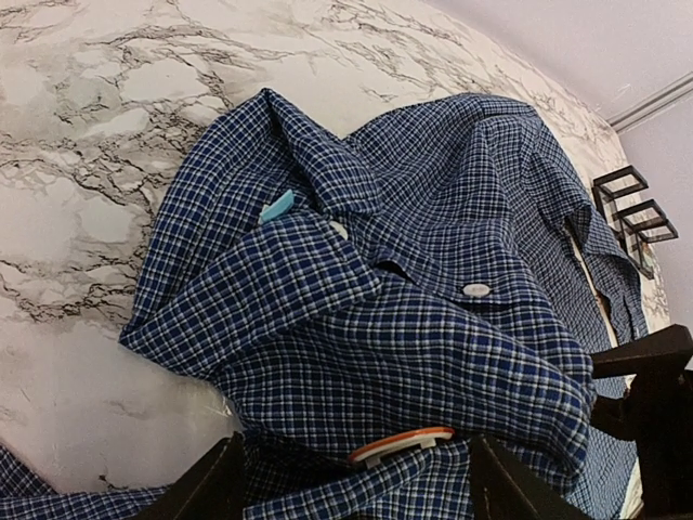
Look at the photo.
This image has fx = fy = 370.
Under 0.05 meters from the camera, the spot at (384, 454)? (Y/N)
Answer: N
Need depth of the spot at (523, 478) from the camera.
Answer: Estimated at 6.5 centimeters.
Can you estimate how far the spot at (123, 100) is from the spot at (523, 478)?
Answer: About 26.2 centimeters, straight-line.
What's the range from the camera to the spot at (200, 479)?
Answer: It's 6.7 centimeters away.
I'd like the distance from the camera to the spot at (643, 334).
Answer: Its depth is about 40.8 centimeters.
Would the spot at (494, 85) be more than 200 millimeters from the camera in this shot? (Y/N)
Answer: Y
